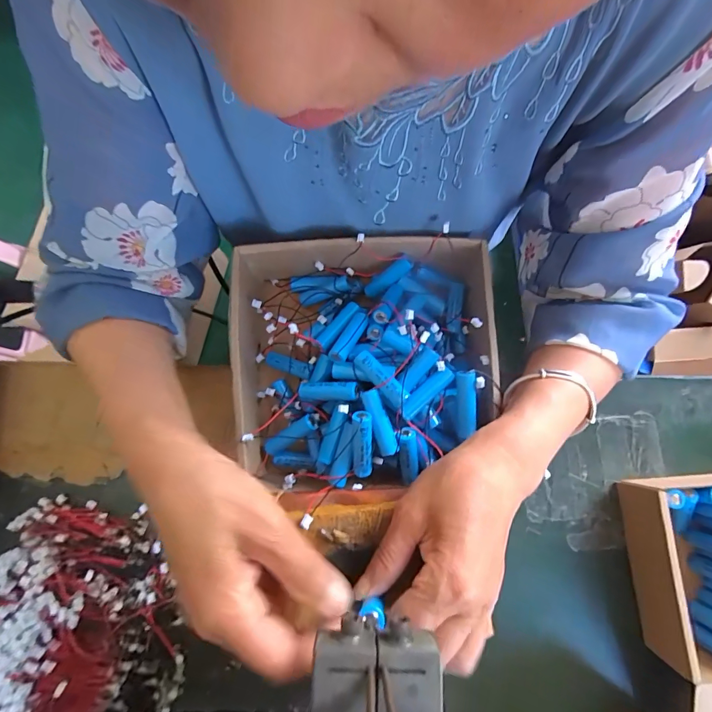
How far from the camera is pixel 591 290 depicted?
292 millimetres

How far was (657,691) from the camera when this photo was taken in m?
0.317

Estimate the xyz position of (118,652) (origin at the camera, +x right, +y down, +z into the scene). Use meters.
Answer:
(-0.179, 0.223, 0.298)

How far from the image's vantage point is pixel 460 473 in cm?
22.0

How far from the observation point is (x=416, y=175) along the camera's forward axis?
26.9 centimetres

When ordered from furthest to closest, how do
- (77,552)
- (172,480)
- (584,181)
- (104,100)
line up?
(77,552), (584,181), (104,100), (172,480)

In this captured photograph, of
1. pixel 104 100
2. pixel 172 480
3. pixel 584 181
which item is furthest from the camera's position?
pixel 584 181

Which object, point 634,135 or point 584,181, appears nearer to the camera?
point 634,135

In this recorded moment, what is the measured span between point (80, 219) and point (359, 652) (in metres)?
0.292

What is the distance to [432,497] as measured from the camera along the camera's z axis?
0.219m

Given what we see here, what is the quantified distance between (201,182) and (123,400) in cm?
16.3

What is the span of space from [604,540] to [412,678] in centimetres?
25.7

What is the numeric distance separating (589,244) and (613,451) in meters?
0.195

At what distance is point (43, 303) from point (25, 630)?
0.731 feet

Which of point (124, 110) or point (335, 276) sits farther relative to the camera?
point (335, 276)

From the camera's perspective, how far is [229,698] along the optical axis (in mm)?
315

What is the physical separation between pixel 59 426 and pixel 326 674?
0.320m

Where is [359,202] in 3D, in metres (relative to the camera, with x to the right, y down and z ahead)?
(0.003, -0.117, 0.301)

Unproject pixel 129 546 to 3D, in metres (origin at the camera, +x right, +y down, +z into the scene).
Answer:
(-0.189, 0.159, 0.330)

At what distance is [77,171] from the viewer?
238mm

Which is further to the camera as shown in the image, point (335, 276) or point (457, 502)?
point (335, 276)

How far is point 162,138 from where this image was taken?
0.240 metres

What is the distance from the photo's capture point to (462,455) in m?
0.227
